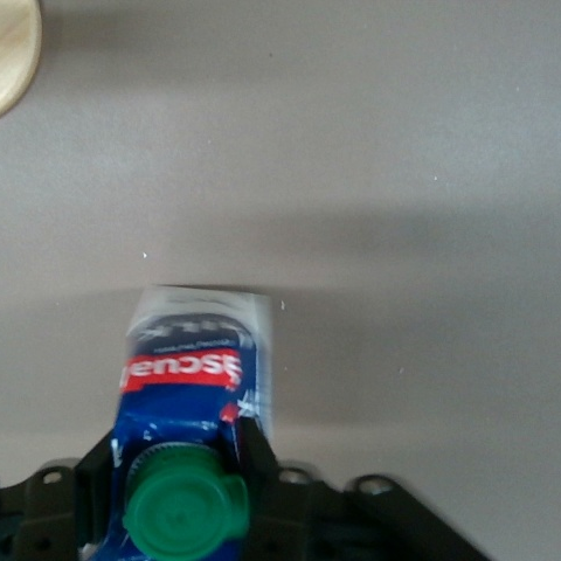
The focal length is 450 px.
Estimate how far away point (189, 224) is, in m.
0.306
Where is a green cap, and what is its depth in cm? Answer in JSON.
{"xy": [187, 505], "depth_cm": 12.0}
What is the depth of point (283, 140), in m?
0.294
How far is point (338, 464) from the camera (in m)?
0.342
